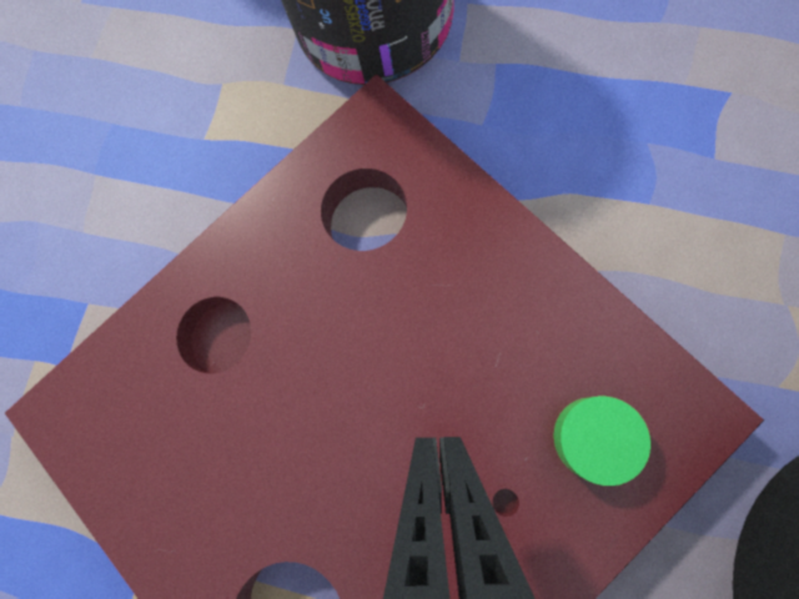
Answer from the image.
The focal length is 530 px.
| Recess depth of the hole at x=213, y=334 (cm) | 1.3 |
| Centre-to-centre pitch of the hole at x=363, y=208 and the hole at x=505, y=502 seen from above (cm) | 12.1 |
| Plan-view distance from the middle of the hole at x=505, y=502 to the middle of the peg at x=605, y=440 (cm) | 3.8 |
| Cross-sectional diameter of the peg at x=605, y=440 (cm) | 2.8 |
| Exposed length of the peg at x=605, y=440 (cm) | 1.2 |
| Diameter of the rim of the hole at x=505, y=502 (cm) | 0.9 |
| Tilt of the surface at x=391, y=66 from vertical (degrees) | 0 |
